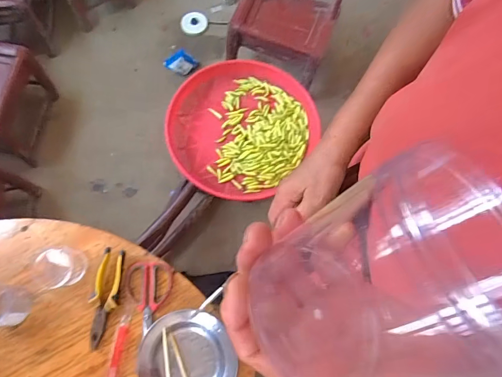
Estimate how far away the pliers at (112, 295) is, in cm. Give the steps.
Edge pixels: (125, 258), (90, 348)
True size parallel to the image plane ≈ 19.9 cm
Size in pixels = √((125 - 90)² + (348 - 258)²) = 97 px
Focal length ≈ 350 px
Distance = focal length · true size / size in pixels = 350 · 19.9 / 97 = 71.8 cm
